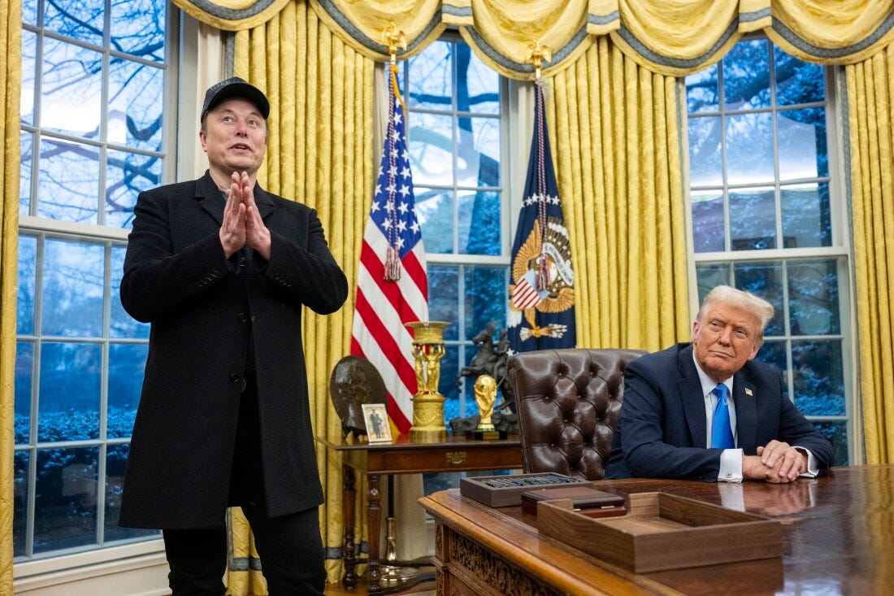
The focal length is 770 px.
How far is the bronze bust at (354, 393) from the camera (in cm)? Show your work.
Edge pixels: (357, 355), (357, 436)
Physical size: about 37.0 cm
Size in pixels = 436 - 355 = 81 px
Depth = focal length * physical size / size in pixels = 770 * 37.0 / 81 = 351.7 cm
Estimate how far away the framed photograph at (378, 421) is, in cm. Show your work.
Edge pixels: (373, 403), (381, 444)
Physical size: about 18.1 cm
Size in pixels = sqrt((381 - 373)^2 + (444 - 403)^2) = 42 px
Depth = focal length * physical size / size in pixels = 770 * 18.1 / 42 = 331.8 cm
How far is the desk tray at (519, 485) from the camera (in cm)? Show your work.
Edge pixels: (459, 491), (586, 484)
Physical size: about 23.6 cm
Size in pixels = sqrt((586 - 459)^2 + (491 - 484)^2) = 127 px
Depth = focal length * physical size / size in pixels = 770 * 23.6 / 127 = 143.1 cm
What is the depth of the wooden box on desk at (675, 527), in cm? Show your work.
Edge pixels: (555, 540), (779, 521)
Physical size: about 26.6 cm
Size in pixels = sqrt((779 - 555)^2 + (540 - 521)^2) = 225 px
Depth = focal length * physical size / size in pixels = 770 * 26.6 / 225 = 91.0 cm
